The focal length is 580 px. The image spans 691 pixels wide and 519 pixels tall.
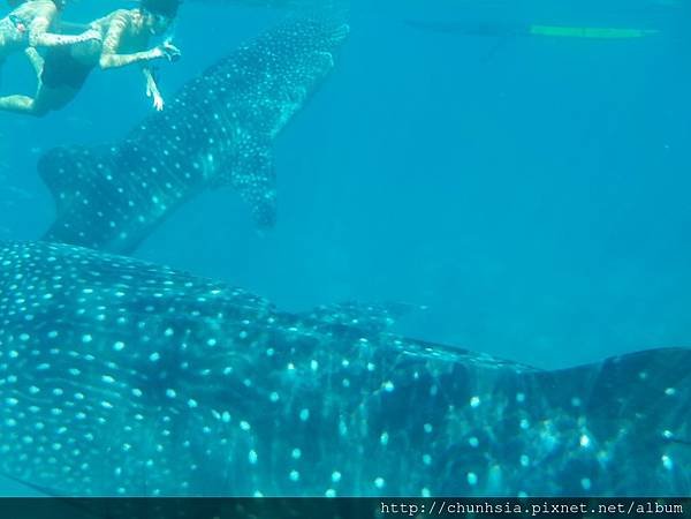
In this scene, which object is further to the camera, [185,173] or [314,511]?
[185,173]

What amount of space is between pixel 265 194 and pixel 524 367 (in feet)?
26.5

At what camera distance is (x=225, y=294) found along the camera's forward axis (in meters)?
6.30

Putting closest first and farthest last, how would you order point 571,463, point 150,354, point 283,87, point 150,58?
1. point 571,463
2. point 150,354
3. point 150,58
4. point 283,87

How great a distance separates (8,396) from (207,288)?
2.13m

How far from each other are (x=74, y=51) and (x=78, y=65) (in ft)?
1.07

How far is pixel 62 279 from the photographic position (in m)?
6.38

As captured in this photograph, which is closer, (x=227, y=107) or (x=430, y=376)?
(x=430, y=376)

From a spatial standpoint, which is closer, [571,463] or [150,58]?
[571,463]

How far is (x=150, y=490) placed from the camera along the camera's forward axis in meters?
5.00

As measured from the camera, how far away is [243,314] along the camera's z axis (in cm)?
581

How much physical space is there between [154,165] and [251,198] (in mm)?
2075

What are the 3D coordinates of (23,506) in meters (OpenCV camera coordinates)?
(-3.45, 2.64, 6.25)

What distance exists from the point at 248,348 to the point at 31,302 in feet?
8.00

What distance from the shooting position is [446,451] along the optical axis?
191 inches

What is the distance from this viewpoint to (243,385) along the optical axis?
17.4 feet

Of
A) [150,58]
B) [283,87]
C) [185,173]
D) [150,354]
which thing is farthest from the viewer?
[283,87]

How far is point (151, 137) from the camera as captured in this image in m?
11.4

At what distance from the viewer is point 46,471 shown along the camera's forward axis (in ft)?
17.0

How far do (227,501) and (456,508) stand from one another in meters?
1.91

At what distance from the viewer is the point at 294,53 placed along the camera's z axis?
1487 centimetres

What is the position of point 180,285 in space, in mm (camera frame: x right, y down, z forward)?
(-1830, 287, 6461)

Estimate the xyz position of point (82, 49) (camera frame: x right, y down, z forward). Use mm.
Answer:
(-4517, -3607, 10016)
